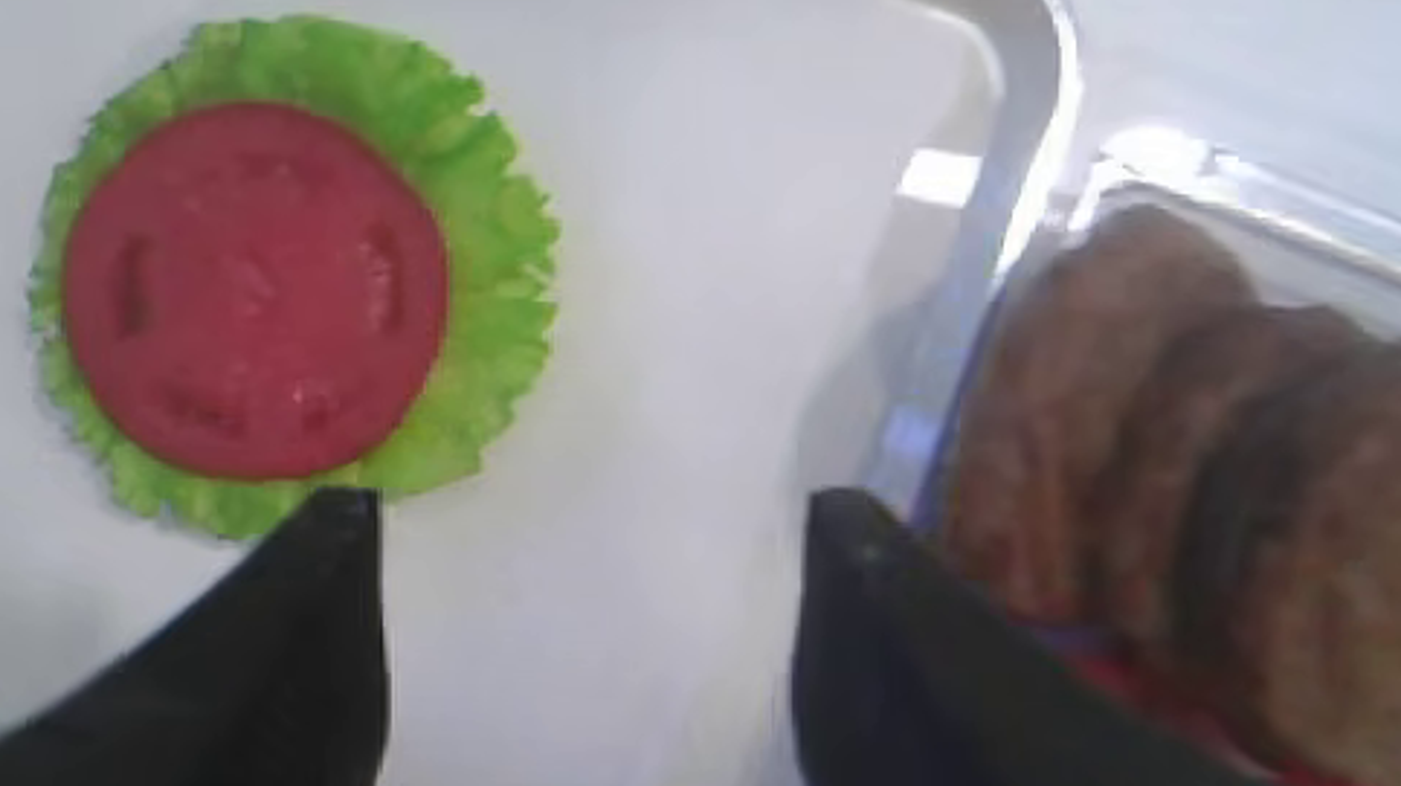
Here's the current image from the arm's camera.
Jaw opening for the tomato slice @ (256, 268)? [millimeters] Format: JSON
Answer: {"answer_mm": 83}
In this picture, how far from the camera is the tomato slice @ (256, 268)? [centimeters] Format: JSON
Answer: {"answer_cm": 30.6}
